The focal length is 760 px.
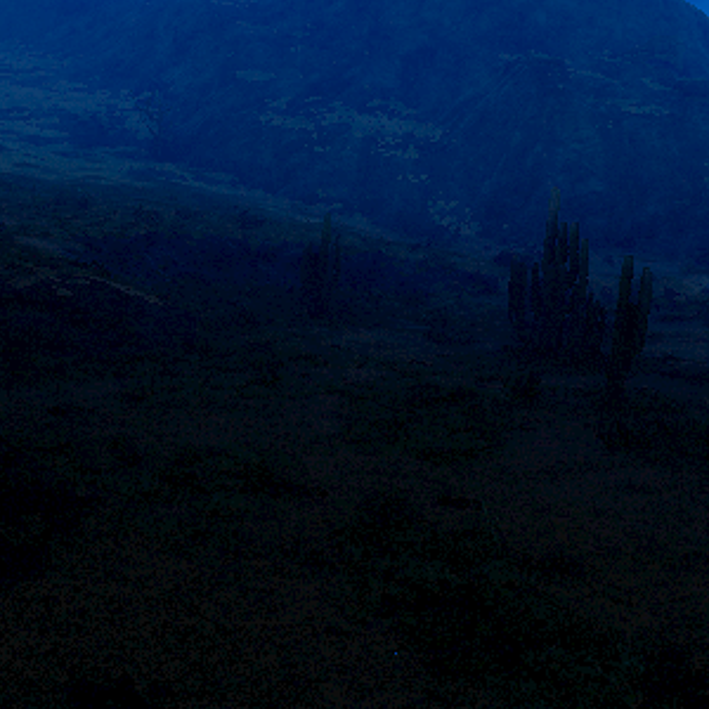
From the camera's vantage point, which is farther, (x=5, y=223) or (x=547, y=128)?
(x=547, y=128)

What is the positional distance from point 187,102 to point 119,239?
5139 cm

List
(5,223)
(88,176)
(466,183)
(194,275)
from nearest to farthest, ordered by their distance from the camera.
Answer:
(5,223) < (194,275) < (88,176) < (466,183)

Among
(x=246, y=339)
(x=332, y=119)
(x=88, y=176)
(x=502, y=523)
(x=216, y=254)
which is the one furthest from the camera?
(x=332, y=119)

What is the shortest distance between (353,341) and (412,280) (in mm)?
14361

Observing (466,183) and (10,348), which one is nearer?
(10,348)

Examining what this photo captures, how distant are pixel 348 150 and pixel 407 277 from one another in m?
30.5

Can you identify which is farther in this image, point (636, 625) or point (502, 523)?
point (502, 523)

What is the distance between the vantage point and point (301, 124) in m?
70.9

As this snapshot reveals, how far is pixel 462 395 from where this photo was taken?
700 inches

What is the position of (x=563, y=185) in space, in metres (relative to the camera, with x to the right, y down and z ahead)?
(16.22, -13.09, 57.26)

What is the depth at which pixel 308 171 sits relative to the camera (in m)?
63.2

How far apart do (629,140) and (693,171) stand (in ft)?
20.3

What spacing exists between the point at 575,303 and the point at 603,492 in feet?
40.4

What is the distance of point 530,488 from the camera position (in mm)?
11672

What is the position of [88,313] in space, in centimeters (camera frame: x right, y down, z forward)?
(-706, -113, 2052)

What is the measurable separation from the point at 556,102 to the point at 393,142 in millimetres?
14801

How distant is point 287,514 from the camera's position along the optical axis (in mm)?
10221

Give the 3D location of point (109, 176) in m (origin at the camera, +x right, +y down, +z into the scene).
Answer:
(-18.09, -13.32, 56.62)

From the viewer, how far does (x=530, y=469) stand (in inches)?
497

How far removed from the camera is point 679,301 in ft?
120

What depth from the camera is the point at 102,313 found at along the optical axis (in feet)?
68.5

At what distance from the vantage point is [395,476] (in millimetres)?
11993
